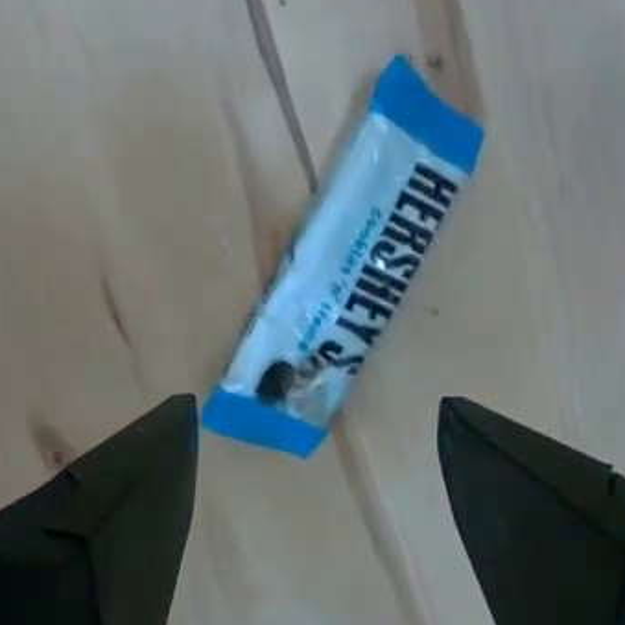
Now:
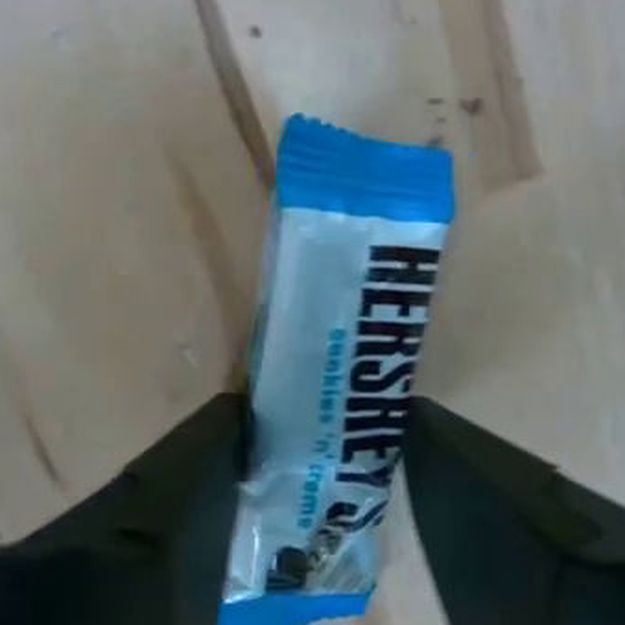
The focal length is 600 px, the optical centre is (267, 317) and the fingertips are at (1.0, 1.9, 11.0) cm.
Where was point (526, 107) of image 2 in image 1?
[475, 66]
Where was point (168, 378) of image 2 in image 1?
[213, 263]
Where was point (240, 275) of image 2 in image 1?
[268, 210]
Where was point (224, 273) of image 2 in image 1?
[256, 207]
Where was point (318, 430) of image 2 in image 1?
[338, 275]
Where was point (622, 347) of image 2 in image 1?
[549, 255]
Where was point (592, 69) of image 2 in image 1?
[519, 43]
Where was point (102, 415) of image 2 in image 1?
[163, 288]
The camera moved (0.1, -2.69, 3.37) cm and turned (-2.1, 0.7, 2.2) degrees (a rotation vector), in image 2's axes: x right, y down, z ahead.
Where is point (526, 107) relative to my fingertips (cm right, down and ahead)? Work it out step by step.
Match in image 1: (475, 66)
Lens distortion: small
With the camera's turn undone = (475, 66) rotated by (2.1, -0.7, -2.2) degrees = (460, 33)
Disparity in y = 33 - 107 = -74 px
Pixels from centre = 33 - 317 = -284 px
Depth = (focal length × move down - pixels from centre × move ahead) / disparity = (600 × (-2.69) - (-284) × 3.37) / (-74) = (-1614 - (-957.08)) / (-74) = -656.92 / (-74) = 8.9 cm
Right of the camera = (x - centre x) × depth / focal length = (526 - 267) × 8.9 / 600 = 3.8 cm
Down from the camera = (y - centre y) × depth / focal length = (107 - 317) × 8.9 / 600 = -3.1 cm
Offset = (right, down, depth) - fingertips = (3.8, -3.1, 8.9) - (1.0, 1.9, 11.0) = (2.8, -5.0, -2.1) cm
Is that point where the fingertips would close? no
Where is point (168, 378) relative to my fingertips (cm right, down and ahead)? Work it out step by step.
Match in image 1: (213, 263)
Lens distortion: small
With the camera's turn undone = (213, 263) rotated by (2.1, -0.7, -2.2) degrees = (203, 243)
Disparity in y = 243 - 378 = -135 px
Pixels from centre = 243 - 317 = -74 px
Depth = (focal length × move down - pixels from centre × move ahead) / disparity = (600 × (-2.69) - (-74) × 3.37) / (-135) = (-1614 - (-249.38)) / (-135) = -1364.62 / (-135) = 10.1 cm
Right of the camera = (x - centre x) × depth / focal length = (168 - 267) × 10.1 / 600 = -1.7 cm
Down from the camera = (y - centre y) × depth / focal length = (378 - 317) × 10.1 / 600 = 1.0 cm
Offset = (right, down, depth) - fingertips = (-1.7, 1.0, 10.1) - (1.0, 1.9, 11.0) = (-2.7, -0.9, -0.9) cm
Is that point where the fingertips would close? maybe
